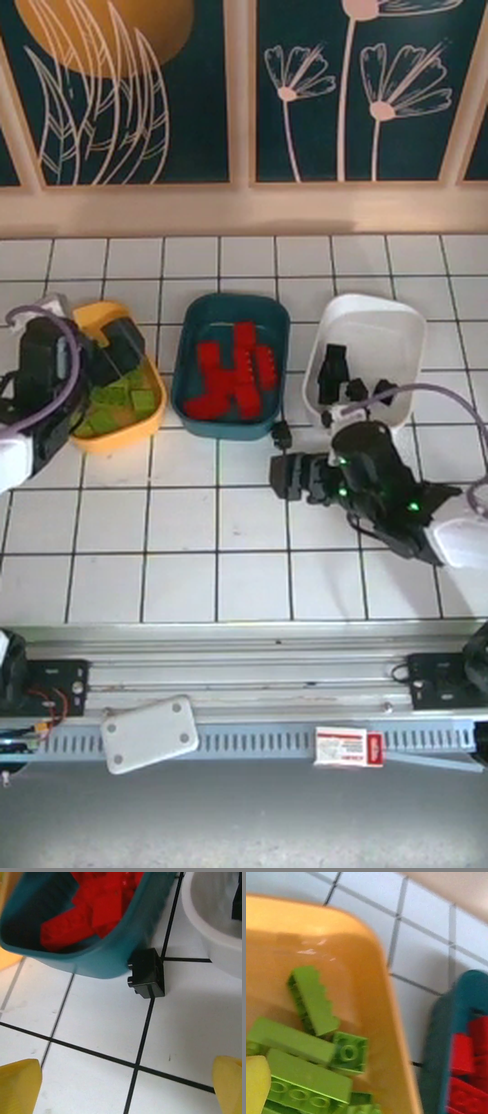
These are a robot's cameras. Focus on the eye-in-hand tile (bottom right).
How far laterally do the gripper fingers have to travel to be aligned with the dark teal tray near <452, 1014>? I need it in millimetres. Tell me briefly. Answer: Best guess: 60 millimeters right.
Report the distance the orange-yellow tray near <377, 989> lies ahead of the fingertips along the gripper's heading. I need it in millimetres. Tell me briefly. Answer: Estimated 137 millimeters.
Tell me the distance between the camera and the dark teal tray near <452, 1014>. I need it in millimetres. Tell me briefly. Answer: 242 millimeters, roughly.
State whether the orange-yellow tray near <377, 989> appears left or right of the gripper. Answer in a sentence. Answer: Pretty sure it's left.
